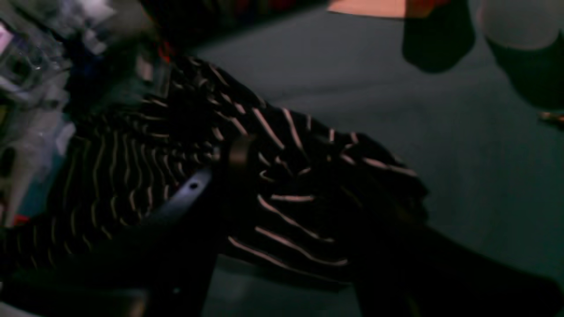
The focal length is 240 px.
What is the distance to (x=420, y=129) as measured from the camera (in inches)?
8.95

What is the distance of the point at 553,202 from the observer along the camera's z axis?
17.3 centimetres

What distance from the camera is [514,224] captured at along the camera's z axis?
0.178m

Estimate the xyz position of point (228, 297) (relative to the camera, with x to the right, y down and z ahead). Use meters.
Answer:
(-0.055, 0.141, 0.245)

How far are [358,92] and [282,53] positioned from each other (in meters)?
0.129

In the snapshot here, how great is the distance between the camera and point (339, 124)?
26.2 cm

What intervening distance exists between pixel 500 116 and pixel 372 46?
14.4 cm

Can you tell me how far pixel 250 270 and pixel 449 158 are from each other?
215mm

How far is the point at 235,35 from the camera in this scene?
0.382 meters

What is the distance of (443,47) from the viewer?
0.245m

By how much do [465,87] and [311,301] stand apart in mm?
243

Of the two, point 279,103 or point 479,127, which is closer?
point 479,127

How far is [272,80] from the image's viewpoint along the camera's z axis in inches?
12.61

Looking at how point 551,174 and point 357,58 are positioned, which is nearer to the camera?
point 551,174

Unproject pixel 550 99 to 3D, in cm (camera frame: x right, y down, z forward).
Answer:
(22.1, -4.9, 19.5)

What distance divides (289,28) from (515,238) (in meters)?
0.335

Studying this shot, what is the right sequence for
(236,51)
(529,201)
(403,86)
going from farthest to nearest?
(236,51) > (403,86) > (529,201)

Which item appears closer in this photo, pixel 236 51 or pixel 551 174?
pixel 551 174

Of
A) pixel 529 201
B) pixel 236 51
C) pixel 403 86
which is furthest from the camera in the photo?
pixel 236 51

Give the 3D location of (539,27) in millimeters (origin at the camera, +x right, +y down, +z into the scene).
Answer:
(223, -114, 205)

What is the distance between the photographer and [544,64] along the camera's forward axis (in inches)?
8.06

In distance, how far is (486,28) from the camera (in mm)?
233

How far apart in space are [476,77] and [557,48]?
65mm
